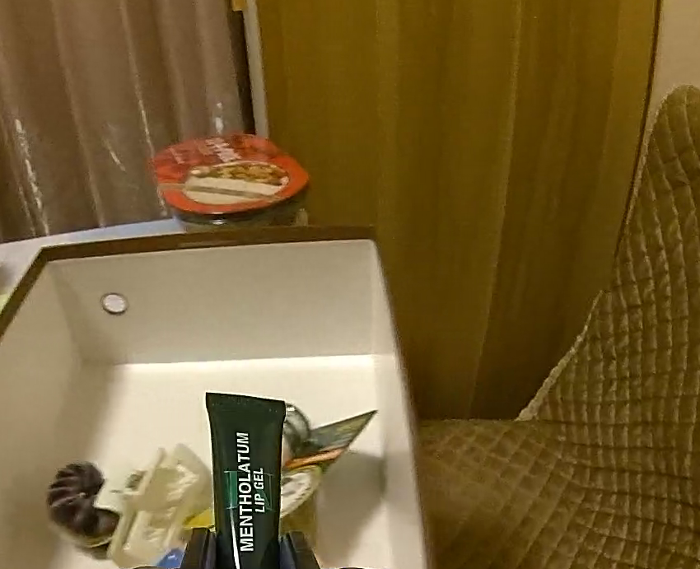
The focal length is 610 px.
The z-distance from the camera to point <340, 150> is 71.7 cm.
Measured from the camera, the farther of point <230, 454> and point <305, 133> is point <305, 133>.
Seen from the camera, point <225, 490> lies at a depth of 11.7 cm.
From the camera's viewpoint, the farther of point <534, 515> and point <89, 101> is point <89, 101>.
